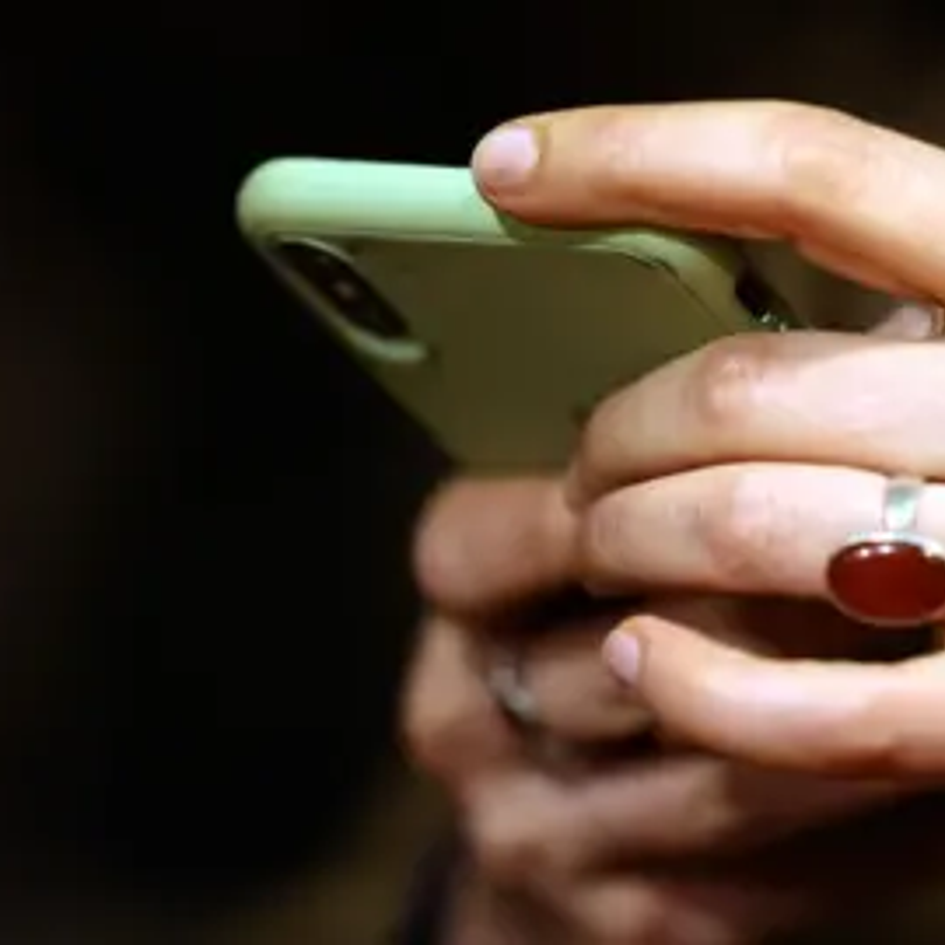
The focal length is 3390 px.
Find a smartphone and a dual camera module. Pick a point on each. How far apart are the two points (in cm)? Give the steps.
Smartphone: at (491, 299), depth ≈ 43.7 cm
Dual camera module: at (341, 288), depth ≈ 44.7 cm
Gap in the image plane ≈ 2.1 cm
Depth gap = 44.7 - 43.7 = 1.0 cm
Straight-line distance = √(gap in the image plane² + depth gap²) = √(2.1² + 1.0²) = 2.3 cm
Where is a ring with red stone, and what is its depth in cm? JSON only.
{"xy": [894, 568], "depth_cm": 38.7}
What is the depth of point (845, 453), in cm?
39.1
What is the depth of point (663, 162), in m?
0.389
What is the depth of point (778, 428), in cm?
39.4
